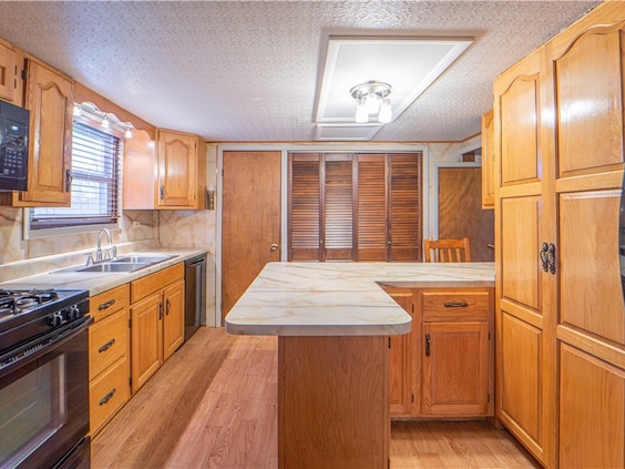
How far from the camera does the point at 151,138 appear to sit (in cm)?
355

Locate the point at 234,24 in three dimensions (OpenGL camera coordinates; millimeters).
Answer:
(-359, 969, -1632)

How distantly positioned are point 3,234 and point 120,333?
0.90 m

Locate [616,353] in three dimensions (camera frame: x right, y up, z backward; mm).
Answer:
(1103, -430, -1220)

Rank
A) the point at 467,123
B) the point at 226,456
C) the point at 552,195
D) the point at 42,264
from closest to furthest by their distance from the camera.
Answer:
1. the point at 552,195
2. the point at 226,456
3. the point at 42,264
4. the point at 467,123

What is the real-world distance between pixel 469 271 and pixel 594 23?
1483mm

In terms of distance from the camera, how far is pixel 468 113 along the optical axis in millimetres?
2928

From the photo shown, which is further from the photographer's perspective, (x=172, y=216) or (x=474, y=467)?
(x=172, y=216)

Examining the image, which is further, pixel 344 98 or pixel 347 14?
pixel 344 98

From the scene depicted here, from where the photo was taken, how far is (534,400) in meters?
1.67

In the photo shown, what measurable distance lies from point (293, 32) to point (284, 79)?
57cm

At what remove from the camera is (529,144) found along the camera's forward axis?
169cm

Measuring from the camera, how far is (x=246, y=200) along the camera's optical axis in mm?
4166

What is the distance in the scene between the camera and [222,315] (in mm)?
4166

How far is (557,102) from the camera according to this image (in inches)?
58.6

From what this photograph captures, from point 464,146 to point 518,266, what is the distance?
2529 millimetres

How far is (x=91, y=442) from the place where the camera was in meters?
1.96

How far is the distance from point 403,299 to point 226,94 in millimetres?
1884

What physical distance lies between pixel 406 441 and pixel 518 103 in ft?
6.41

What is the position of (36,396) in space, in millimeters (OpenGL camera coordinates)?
(-1125, -660, -1474)

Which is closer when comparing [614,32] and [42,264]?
[614,32]

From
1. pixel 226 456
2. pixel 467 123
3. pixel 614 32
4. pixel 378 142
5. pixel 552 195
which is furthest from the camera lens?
pixel 378 142

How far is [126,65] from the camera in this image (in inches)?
82.9
